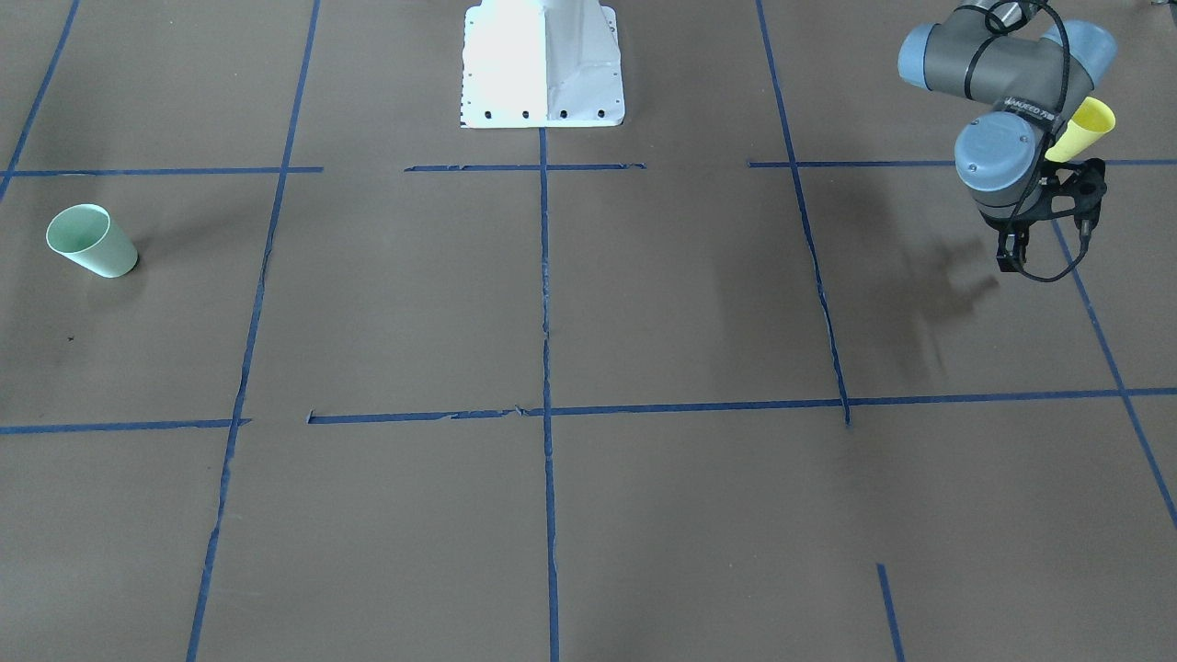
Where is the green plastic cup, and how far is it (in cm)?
(86, 233), 86.6 cm
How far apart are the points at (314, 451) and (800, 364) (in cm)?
65.1
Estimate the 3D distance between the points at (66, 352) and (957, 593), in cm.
116.5
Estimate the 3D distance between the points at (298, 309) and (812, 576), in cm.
75.2
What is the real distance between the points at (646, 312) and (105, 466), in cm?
71.2
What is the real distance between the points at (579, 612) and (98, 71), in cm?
112.6
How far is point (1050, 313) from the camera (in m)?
0.926
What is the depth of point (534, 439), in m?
0.816
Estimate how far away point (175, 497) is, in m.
0.773
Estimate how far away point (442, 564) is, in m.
0.755
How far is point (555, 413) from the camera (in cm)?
83.4
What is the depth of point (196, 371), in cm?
83.8
